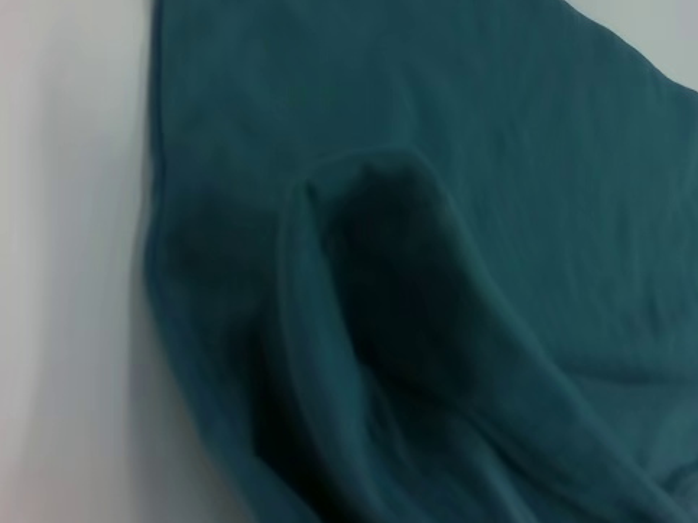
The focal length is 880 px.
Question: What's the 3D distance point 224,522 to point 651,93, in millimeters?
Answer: 448 mm

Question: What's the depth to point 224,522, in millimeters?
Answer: 231 mm

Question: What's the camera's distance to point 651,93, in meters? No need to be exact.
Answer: 0.57 m

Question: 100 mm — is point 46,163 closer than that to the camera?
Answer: no

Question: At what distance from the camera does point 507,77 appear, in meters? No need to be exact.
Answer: 0.45 m

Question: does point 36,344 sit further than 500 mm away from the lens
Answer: no

